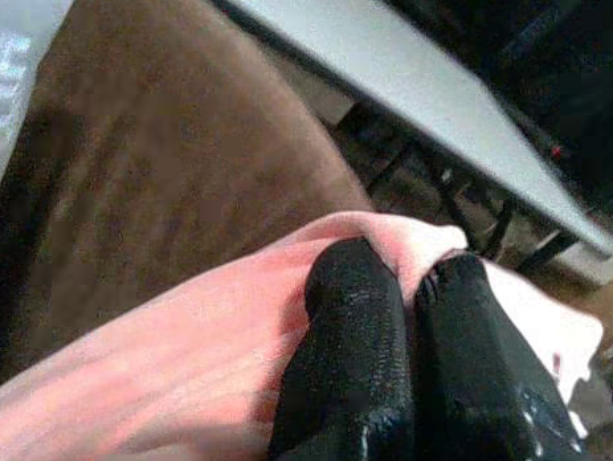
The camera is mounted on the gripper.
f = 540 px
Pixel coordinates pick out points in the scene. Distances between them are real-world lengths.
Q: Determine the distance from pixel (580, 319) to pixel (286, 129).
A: 0.382 metres
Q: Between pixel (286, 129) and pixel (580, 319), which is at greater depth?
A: pixel (286, 129)
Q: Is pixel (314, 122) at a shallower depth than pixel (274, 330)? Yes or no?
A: no
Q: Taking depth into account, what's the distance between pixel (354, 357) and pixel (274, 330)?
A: 0.039 metres
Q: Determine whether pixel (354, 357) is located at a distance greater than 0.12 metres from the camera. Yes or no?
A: no
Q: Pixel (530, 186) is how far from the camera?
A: 0.899 metres
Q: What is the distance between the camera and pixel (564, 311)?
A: 0.137 metres
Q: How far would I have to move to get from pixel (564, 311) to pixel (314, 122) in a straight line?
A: 0.418 metres
